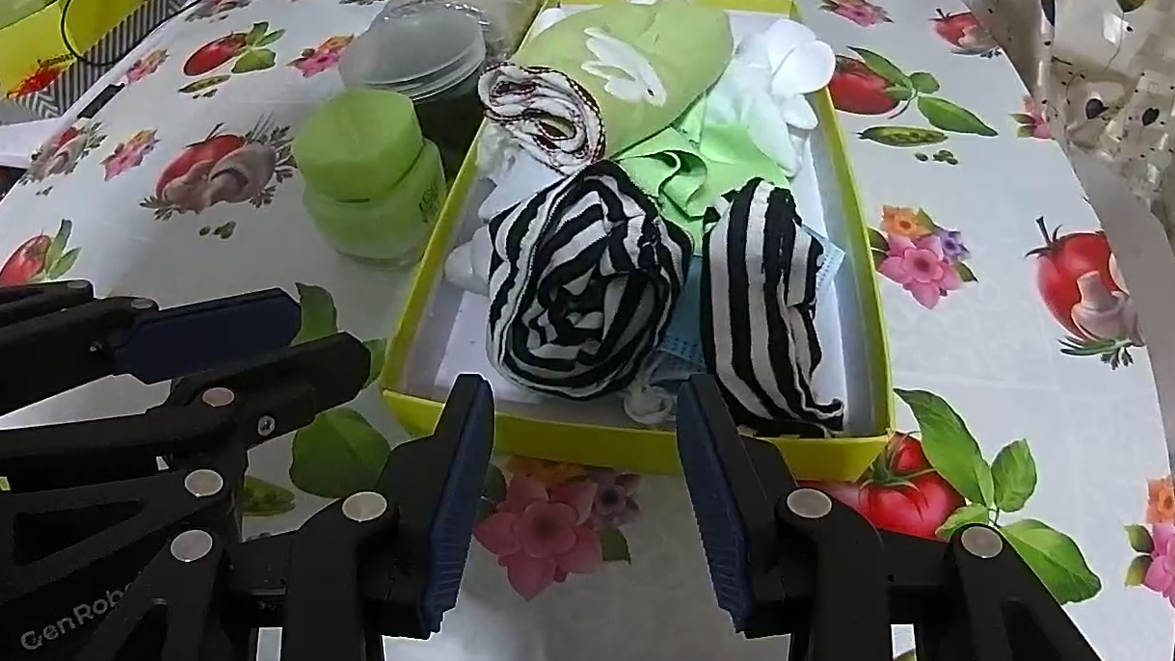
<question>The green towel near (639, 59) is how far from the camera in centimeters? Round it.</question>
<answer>Its depth is about 21 cm.</answer>
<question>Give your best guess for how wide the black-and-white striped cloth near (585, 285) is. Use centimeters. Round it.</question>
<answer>The black-and-white striped cloth near (585, 285): about 6 cm.</answer>
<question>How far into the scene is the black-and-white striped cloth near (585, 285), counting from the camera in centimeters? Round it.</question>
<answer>Its depth is about 17 cm.</answer>
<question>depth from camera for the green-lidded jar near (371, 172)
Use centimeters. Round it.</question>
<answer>21 cm or so.</answer>
